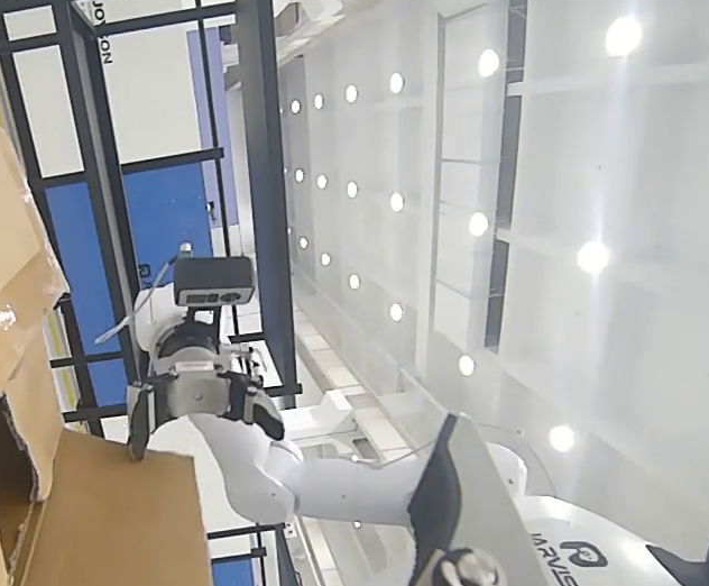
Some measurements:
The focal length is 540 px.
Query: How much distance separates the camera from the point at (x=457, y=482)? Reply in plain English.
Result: The point at (x=457, y=482) is at a depth of 0.104 metres.
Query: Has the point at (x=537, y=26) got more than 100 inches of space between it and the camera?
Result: Yes.
